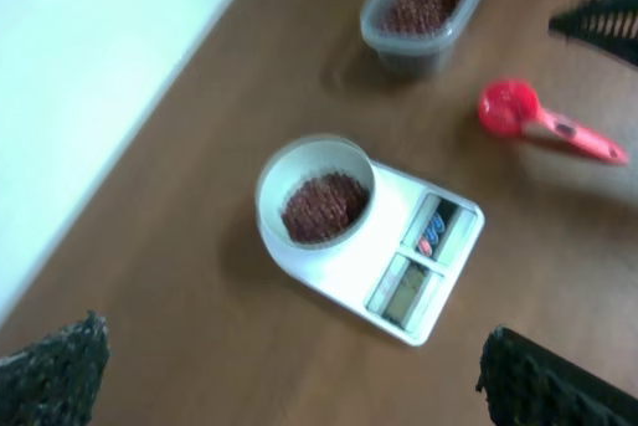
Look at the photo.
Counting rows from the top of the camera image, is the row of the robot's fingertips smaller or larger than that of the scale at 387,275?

larger

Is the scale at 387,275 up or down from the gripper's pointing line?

down

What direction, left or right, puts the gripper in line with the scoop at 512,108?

right

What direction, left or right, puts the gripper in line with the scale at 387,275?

right

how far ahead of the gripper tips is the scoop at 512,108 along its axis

about 37.2 cm

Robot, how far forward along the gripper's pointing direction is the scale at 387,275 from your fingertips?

about 26.1 cm

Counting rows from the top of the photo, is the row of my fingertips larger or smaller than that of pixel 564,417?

smaller

